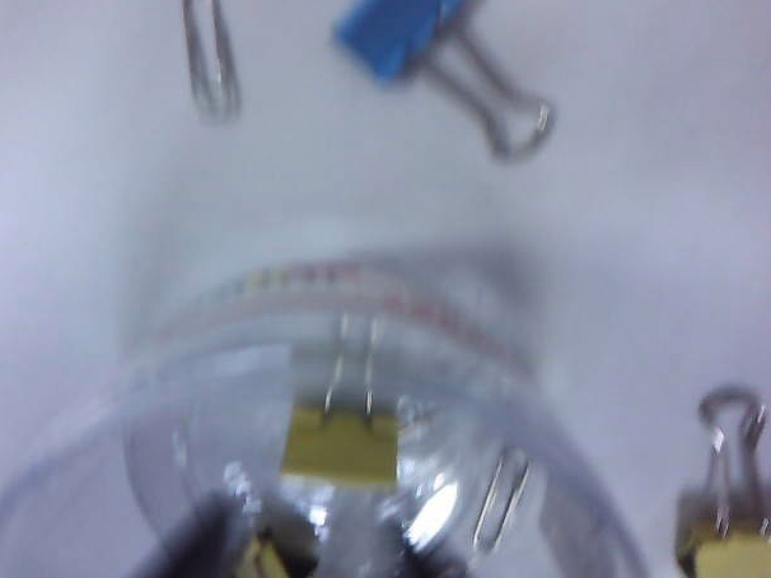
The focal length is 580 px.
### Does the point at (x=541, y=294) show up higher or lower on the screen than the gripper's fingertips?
Higher

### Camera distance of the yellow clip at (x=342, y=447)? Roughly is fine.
13 centimetres

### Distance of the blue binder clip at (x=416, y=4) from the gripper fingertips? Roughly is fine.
9 centimetres

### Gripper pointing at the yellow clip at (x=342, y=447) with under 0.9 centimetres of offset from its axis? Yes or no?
No

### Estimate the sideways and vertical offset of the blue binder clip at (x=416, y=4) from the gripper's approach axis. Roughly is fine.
Right 2 centimetres and up 7 centimetres

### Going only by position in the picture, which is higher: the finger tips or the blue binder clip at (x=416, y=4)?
The blue binder clip at (x=416, y=4)

